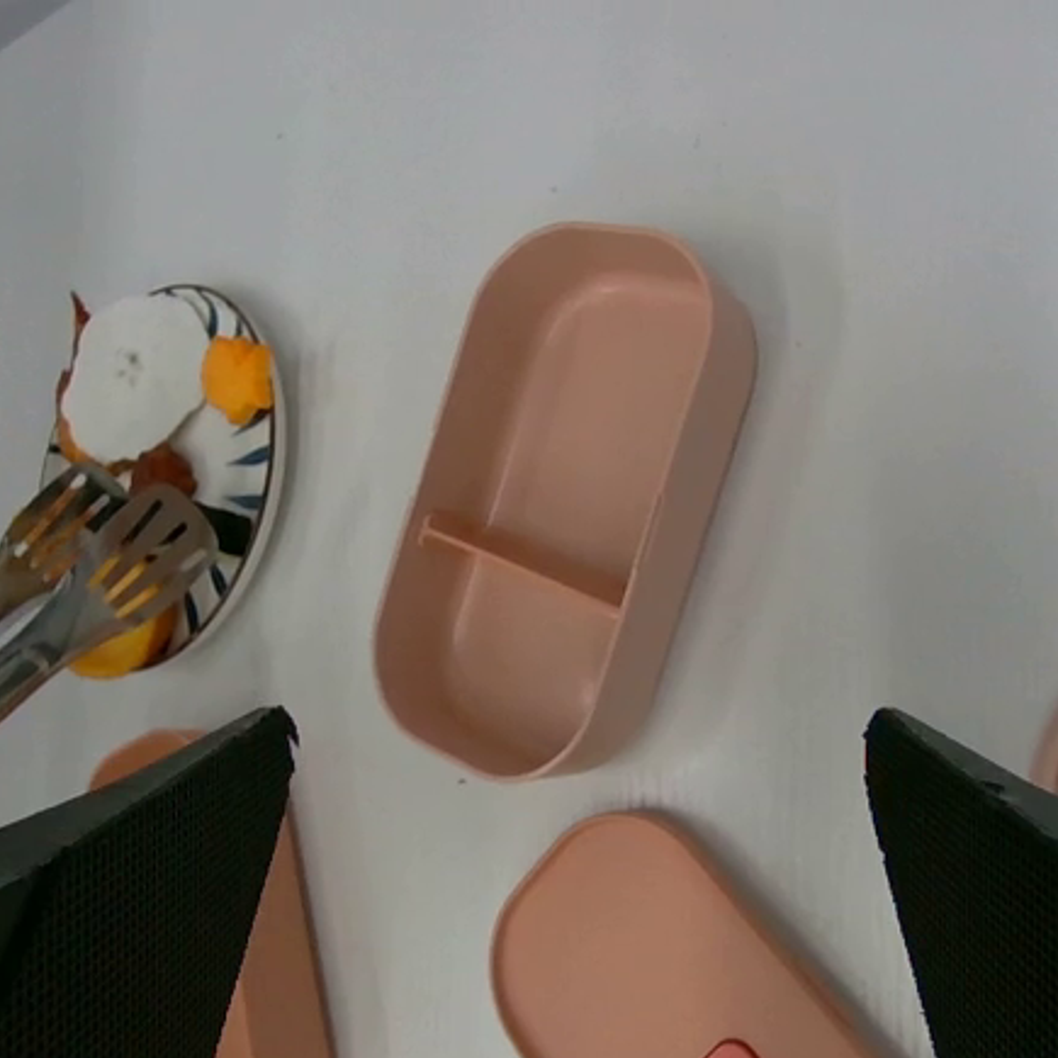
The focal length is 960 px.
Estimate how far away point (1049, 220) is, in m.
0.282
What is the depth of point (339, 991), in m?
0.396
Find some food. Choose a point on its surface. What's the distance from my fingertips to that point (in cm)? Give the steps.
Where the fingertips would meet: at (571, 721), depth ≈ 14.9 cm
Food: at (237, 370), depth ≈ 44.0 cm
Ahead = object depth - fingertip depth = 44.0 - 14.9 = 29.1 cm
Right of the fingertips ≈ -16.3 cm
Down from the fingertips ≈ -12.3 cm
Total distance = sqrt(ahead^2 + right^2 + down^2) = sqrt(29.1^2 + (-16.3)^2 + (-12.3)^2) = 35.5 cm
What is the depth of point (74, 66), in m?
0.621
